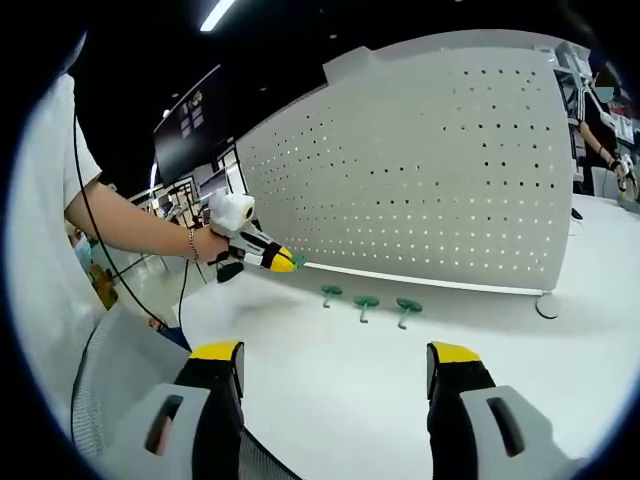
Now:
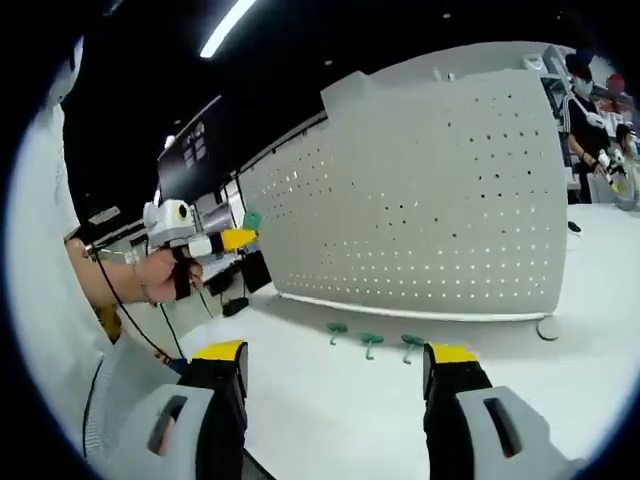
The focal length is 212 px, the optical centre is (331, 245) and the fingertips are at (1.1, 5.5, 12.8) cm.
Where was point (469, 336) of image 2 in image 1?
[467, 304]
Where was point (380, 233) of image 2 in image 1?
[379, 198]
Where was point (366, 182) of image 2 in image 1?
[367, 152]
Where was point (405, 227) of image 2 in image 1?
[404, 191]
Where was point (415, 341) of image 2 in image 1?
[411, 306]
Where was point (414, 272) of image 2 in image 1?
[412, 236]
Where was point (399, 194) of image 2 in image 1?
[399, 158]
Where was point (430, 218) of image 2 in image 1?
[431, 183]
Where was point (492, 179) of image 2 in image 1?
[496, 150]
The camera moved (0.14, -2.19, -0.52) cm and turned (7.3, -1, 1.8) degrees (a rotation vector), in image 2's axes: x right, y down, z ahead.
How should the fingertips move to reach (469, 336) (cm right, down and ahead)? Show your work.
Same point in image 1: (467, 304)
Lens distortion: too large to triangulate
Depth by eye ≈ 26.3 cm
Right of the camera ≈ 21.9 cm
Down from the camera ≈ 14.4 cm
Offset = (right, down, depth) - fingertips = (21.9, 14.4, 26.3) - (1.1, 5.5, 12.8) = (20.8, 8.9, 13.5) cm
Would closing now pinch that exact spot? no
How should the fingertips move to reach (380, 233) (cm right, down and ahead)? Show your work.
Same point in image 1: (379, 198)
Lens distortion: too large to triangulate
Depth by eye ≈ 35.6 cm
Right of the camera = (x - centre x) × depth / focal length = (380 - 331) × 35.6 / 212 = 8.2 cm
Down from the camera = (y - centre y) × depth / focal length = (233 - 245) × 35.6 / 212 = -2.0 cm
Offset = (right, down, depth) - fingertips = (8.2, -2.0, 35.6) - (1.1, 5.5, 12.8) = (7.1, -7.5, 22.8) cm
Would closing now pinch that exact spot? no
